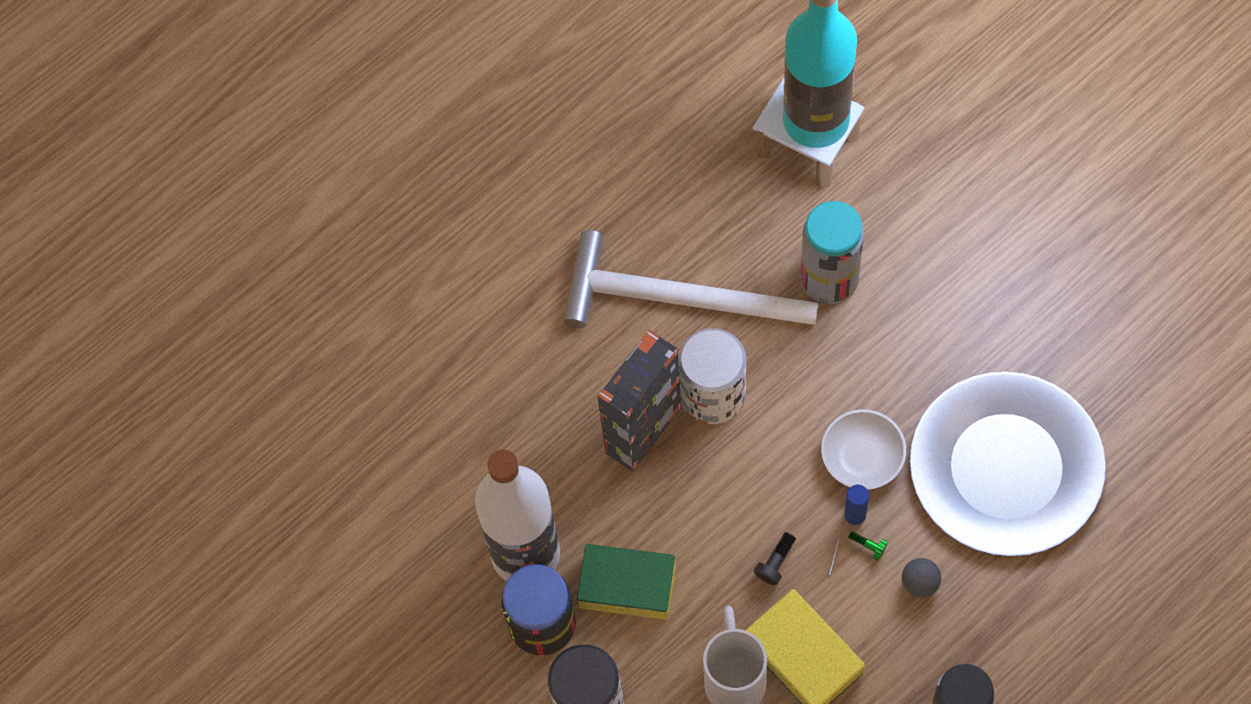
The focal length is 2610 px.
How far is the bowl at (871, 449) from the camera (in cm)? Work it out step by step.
True span ≈ 9.2 cm
Endpoints: (822, 442), (905, 455)
Apparent span = sqrt((905 - 822)^2 + (455 - 442)^2) = 84 px
Depth = focal length * true span / apparent span = 2610 * 9.2 / 84 = 285.9 cm
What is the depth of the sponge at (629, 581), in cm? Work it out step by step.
True span ≈ 10.0 cm
Endpoints: (579, 575), (672, 587)
Apparent span = sqrt((672 - 579)^2 + (587 - 575)^2) = 94 px
Depth = focal length * true span / apparent span = 2610 * 10.0 / 94 = 277.7 cm
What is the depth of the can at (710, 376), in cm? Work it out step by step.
True span ≈ 7.1 cm
Endpoints: (679, 376), (745, 376)
Apparent span = 745 - 679 = 66 px
Depth = focal length * true span / apparent span = 2610 * 7.1 / 66 = 280.8 cm
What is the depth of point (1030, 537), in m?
2.828
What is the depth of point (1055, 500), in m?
2.848
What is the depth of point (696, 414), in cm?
288.2
